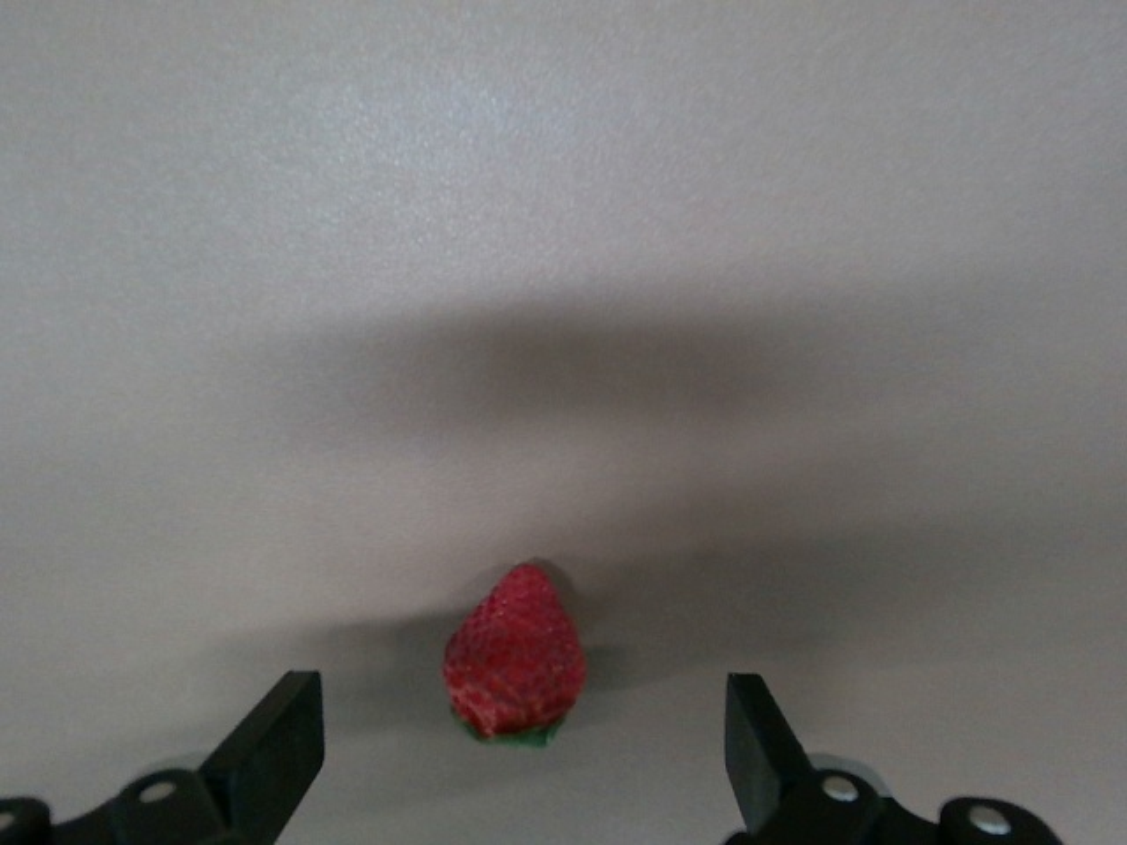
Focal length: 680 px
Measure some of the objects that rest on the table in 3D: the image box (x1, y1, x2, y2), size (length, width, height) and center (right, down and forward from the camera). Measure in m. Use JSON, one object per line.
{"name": "red strawberry", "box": [442, 562, 586, 745], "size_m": [0.030, 0.029, 0.025], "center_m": [-0.010, 0.054, 0.157]}

